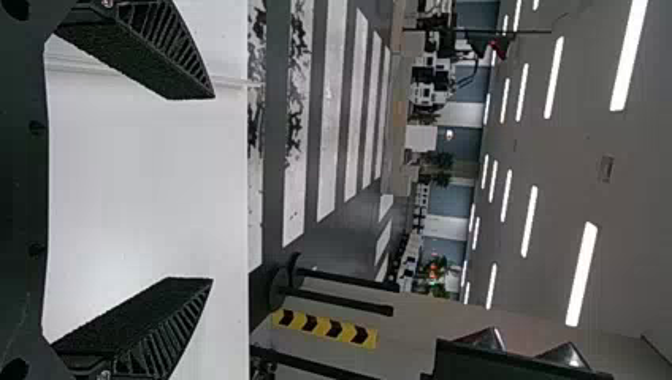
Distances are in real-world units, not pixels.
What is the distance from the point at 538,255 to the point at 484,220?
566.4cm

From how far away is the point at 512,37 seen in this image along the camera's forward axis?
18.312 ft

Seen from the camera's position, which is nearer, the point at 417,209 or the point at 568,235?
the point at 568,235

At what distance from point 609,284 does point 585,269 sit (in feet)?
1.646

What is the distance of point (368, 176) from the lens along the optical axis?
5421 millimetres

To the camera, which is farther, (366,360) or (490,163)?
(490,163)

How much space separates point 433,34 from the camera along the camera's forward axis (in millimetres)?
8228

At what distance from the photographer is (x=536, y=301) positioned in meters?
5.001

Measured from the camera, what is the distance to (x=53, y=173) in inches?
12.83

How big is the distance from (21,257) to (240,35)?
0.542 meters

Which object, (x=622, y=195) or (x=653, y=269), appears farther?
(x=622, y=195)

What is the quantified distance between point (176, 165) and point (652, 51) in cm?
396.3

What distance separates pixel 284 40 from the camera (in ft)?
7.491

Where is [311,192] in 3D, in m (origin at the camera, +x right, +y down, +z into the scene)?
(-0.223, 0.036, 3.108)

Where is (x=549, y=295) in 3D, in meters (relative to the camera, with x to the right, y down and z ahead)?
(2.853, 1.436, 4.568)

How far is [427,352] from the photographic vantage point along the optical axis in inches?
89.90

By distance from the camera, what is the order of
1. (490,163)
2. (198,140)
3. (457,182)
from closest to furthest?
1. (198,140)
2. (490,163)
3. (457,182)

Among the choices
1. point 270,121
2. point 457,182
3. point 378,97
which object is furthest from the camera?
point 457,182

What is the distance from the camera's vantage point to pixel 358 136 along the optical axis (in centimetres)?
452.9

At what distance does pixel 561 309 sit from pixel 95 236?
16.275 feet

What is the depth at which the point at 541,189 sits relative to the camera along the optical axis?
553.2 cm

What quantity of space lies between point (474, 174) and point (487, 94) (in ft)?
10.241

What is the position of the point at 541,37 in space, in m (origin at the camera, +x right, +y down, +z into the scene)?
(3.945, -2.920, 6.555)
